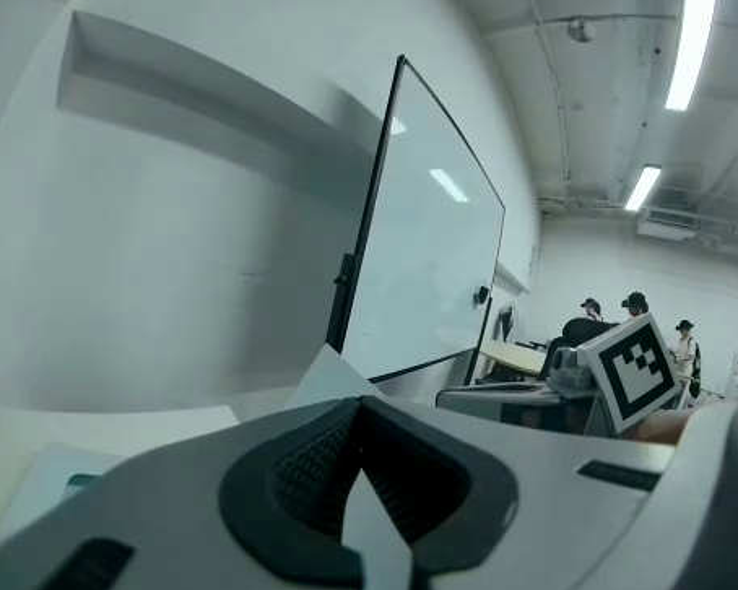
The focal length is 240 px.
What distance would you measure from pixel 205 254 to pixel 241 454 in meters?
0.628

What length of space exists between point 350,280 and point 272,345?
1.330 feet

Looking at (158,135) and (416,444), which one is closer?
(416,444)

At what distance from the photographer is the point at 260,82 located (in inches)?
15.46

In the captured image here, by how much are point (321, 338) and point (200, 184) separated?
63.5 centimetres

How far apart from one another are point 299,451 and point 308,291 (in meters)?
0.760

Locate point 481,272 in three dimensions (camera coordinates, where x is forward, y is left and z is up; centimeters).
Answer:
(121.9, -58.8, 11.4)

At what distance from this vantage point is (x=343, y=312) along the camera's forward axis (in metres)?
0.520

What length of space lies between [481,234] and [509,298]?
2797mm

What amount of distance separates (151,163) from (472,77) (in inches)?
70.69

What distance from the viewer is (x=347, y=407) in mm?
100

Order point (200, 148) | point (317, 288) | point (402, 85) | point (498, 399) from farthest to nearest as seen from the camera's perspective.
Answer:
1. point (317, 288)
2. point (402, 85)
3. point (200, 148)
4. point (498, 399)

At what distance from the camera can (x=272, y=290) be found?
27.77 inches

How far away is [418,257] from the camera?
711mm

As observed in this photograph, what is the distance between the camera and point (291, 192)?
2.228ft

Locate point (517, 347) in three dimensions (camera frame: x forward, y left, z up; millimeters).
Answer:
(2166, -1427, -507)

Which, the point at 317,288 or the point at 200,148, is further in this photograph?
the point at 317,288

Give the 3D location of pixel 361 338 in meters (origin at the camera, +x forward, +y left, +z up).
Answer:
(0.588, 0.017, -0.106)

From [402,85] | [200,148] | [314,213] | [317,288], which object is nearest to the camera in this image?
[200,148]

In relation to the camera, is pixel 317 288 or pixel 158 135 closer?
pixel 158 135

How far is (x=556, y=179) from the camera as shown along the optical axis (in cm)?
300.0

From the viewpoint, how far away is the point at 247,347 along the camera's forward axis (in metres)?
0.681

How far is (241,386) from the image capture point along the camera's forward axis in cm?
68.7
